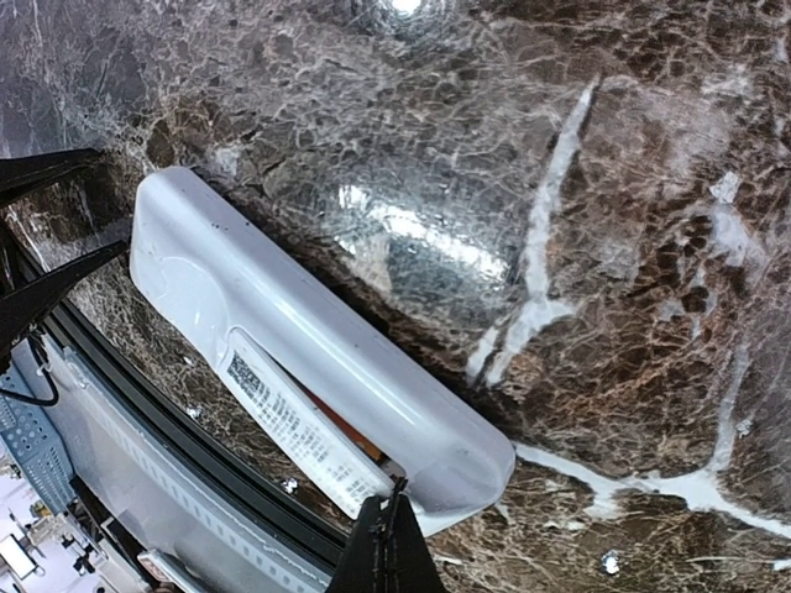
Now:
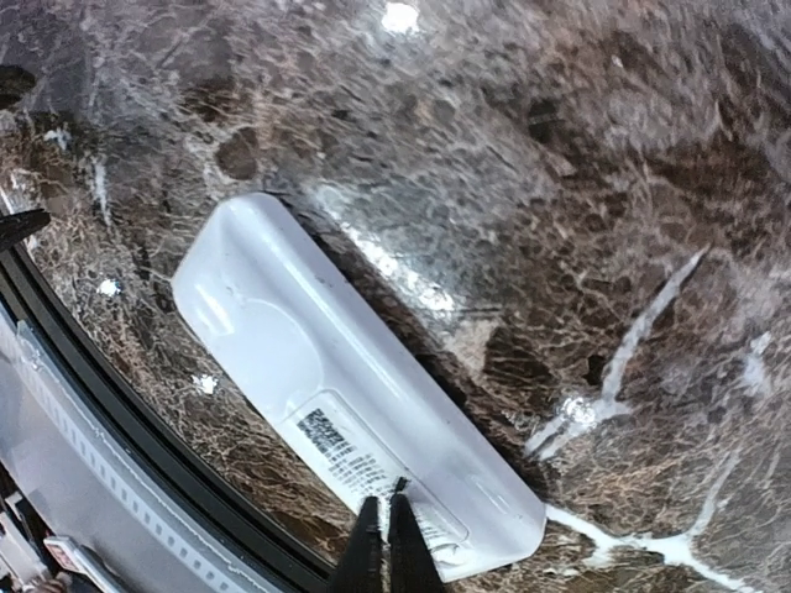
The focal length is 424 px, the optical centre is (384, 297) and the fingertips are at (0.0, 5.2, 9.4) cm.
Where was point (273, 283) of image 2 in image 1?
[179, 238]
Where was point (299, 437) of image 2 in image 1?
[235, 386]
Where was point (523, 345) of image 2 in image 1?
[421, 252]
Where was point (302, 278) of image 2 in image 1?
[199, 227]
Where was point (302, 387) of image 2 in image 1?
[220, 331]
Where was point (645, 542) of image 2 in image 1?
[655, 484]
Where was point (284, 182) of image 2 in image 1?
[193, 156]
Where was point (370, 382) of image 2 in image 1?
[268, 315]
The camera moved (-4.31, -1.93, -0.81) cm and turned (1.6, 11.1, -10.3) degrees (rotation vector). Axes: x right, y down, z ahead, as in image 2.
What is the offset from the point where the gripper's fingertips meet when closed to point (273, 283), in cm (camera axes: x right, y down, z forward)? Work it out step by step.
Same point in image 1: (179, 238)
Lens distortion: too large to triangulate
Estimated depth ≈ 10.0 cm
Right of the camera = (x − centre x) × depth / focal length = (273 − 384) × 10.0 / 424 = -2.6 cm
Down from the camera = (y − centre y) × depth / focal length = (283 − 297) × 10.0 / 424 = -0.3 cm
From the fingertips = (right, down, depth) − fingertips = (-2.6, -0.3, 10.0) − (0.0, 5.2, 9.4) = (-2.6, -5.5, 0.6) cm
Between the fingers? no
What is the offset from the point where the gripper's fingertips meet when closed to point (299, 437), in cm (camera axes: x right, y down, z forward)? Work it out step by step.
Same point in image 1: (235, 386)
Lens distortion: small
With the camera's turn undone = (235, 386) rotated by (-1.6, -11.1, 10.3) degrees = (117, 369)
Disparity in x = 117 − 299 = -182 px
Pixels from centre = 117 − 384 = -267 px
Depth = (focal length × move right − pixels from centre × move ahead) / disparity = (424 × (-4.31) − (-267) × (-0.81)) / (-182) = (-1827.44 − 216.27) / (-182) = -2043.71 / (-182) = 11.2 cm
Right of the camera ≈ -2.4 cm
Down from the camera ≈ 3.9 cm
From the fingertips = (right, down, depth) − fingertips = (-2.4, 3.9, 11.2) − (0.0, 5.2, 9.4) = (-2.4, -1.3, 1.8) cm
Between the fingers? no
